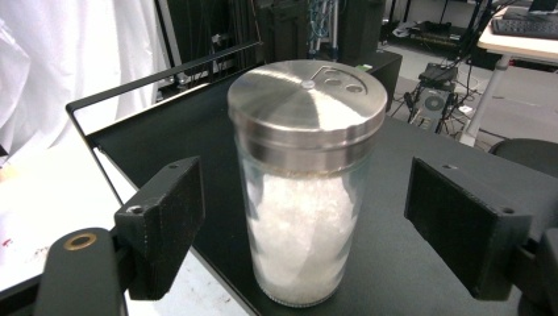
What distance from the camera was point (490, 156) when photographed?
21.6 centimetres

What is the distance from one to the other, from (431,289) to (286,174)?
0.110 m

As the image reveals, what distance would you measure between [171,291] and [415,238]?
246 millimetres

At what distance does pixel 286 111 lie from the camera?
79 millimetres

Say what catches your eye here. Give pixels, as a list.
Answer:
- glass shaker [305, 191]

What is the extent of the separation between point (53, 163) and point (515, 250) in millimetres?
576

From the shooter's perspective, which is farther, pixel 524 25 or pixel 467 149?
pixel 524 25

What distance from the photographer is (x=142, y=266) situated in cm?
6.5

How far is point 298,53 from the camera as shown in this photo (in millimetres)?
1995

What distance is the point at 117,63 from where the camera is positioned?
1503 millimetres

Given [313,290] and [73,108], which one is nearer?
[313,290]

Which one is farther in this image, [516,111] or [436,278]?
[516,111]

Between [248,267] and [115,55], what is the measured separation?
1.680m

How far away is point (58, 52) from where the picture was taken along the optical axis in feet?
4.516

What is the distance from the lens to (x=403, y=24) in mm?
2748

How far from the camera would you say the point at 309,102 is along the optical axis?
83mm

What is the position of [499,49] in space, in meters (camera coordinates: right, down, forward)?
(0.710, -0.347, 0.912)

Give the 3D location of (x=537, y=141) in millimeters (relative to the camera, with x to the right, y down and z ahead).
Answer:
(750, -46, 822)
